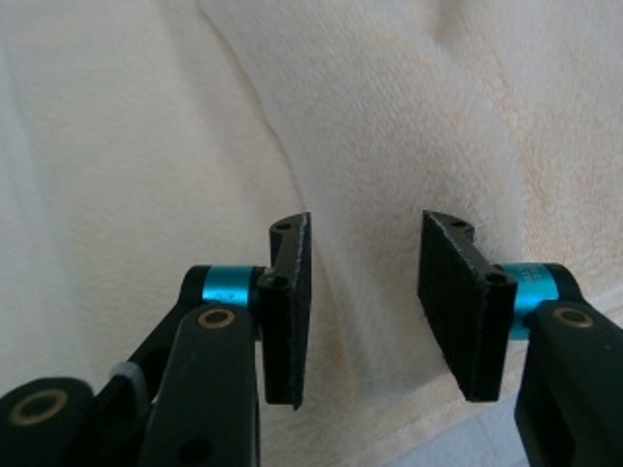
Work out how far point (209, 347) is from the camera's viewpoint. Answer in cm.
6.5 cm

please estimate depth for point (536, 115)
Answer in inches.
6.8 in

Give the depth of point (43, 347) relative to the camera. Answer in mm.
129 mm

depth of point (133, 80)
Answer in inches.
6.7 in

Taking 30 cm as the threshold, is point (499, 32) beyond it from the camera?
no

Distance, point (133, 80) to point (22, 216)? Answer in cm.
6.7 cm

